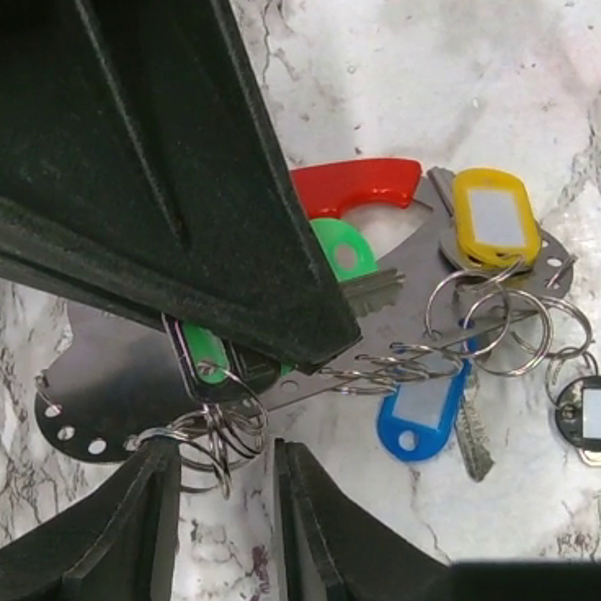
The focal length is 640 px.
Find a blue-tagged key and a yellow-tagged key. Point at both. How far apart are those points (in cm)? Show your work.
Blue-tagged key: at (418, 414), depth ≈ 19.8 cm
Yellow-tagged key: at (498, 234), depth ≈ 18.2 cm
Gap in the image plane ≈ 5.6 cm
Depth gap = 19.8 − 18.2 = 1.6 cm
Distance = √(gap in the image plane² + depth gap²) = √(5.6² + 1.6²) = 5.8 cm
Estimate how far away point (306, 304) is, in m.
0.118
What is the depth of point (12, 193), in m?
0.103
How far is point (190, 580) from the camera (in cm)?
20.6
